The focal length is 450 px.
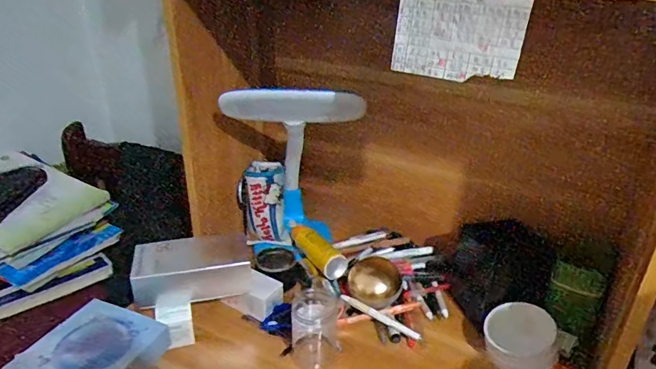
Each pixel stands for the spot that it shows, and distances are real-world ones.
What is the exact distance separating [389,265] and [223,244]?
0.978 ft

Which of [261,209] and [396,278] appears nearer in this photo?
[396,278]

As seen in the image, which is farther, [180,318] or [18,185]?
[18,185]

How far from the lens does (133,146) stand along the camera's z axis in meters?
0.988

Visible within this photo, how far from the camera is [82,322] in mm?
600

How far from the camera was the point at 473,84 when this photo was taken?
767 mm

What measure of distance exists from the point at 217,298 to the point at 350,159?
35.4cm

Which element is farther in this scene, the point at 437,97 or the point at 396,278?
the point at 437,97

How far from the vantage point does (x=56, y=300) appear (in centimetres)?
86.3

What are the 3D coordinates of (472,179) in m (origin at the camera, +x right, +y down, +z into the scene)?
(0.246, -0.009, 0.766)

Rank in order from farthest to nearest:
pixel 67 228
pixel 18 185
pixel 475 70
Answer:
pixel 18 185, pixel 67 228, pixel 475 70

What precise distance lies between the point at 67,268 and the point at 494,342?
771 millimetres

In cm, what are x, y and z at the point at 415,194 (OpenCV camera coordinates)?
(17.1, 2.0, 88.4)

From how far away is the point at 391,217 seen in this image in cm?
89.8

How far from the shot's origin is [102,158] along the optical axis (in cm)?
94.9

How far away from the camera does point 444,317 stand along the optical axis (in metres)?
0.718

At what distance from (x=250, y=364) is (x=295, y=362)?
77 millimetres

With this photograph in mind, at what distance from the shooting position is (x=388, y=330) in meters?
0.686

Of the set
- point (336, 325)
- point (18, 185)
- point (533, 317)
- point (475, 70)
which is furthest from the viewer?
point (18, 185)

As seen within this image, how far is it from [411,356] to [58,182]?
2.380 ft

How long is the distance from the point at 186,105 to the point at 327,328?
0.416 metres

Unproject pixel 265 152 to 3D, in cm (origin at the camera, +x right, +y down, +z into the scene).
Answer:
(-12.4, -6.4, 88.7)

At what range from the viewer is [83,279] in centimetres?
88.2
